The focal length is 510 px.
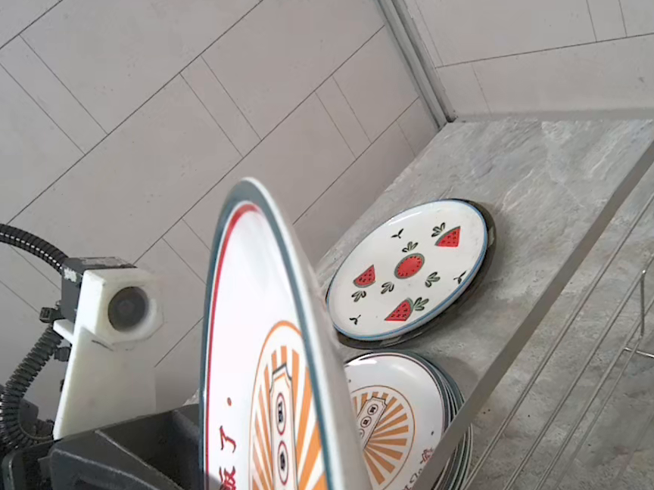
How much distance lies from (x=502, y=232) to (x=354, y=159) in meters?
0.344

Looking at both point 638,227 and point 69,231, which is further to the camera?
point 69,231

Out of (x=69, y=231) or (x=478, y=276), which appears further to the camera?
(x=69, y=231)

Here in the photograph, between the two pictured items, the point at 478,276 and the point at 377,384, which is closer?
the point at 377,384

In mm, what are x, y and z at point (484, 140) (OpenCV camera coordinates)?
(231, -139, 749)

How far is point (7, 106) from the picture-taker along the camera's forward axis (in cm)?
64.3

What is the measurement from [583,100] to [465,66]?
0.198m

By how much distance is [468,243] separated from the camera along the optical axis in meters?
0.563

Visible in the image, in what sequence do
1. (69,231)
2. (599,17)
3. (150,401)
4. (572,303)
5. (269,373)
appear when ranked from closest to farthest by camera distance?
1. (269,373)
2. (150,401)
3. (572,303)
4. (599,17)
5. (69,231)

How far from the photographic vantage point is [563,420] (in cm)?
37.2

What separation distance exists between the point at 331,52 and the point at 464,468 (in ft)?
2.067

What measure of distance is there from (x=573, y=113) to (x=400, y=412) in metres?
0.481

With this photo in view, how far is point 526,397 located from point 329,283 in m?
0.316

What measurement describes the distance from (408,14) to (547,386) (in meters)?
0.622

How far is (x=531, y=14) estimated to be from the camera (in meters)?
0.663

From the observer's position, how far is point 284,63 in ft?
2.577

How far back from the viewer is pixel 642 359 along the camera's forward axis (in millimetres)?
371

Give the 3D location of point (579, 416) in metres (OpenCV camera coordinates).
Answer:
(0.190, 0.121, 0.359)

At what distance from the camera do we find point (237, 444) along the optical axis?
195 mm

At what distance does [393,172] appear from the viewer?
89.7 centimetres

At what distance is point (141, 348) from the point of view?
0.267 metres

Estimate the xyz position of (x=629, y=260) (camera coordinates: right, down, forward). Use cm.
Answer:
(27.6, 1.5, 44.7)

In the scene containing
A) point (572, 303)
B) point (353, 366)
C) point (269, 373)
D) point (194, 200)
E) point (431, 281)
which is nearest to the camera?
point (269, 373)
